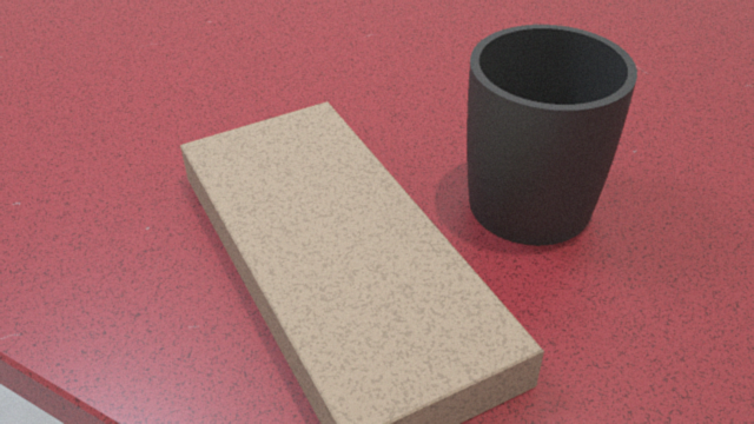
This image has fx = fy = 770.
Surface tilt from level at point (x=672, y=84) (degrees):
0
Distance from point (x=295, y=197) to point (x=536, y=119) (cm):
11.4
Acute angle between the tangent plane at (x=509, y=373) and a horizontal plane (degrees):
89
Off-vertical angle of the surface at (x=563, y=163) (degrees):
3
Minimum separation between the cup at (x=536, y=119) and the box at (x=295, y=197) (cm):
3.0
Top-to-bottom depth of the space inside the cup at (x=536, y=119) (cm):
7.7
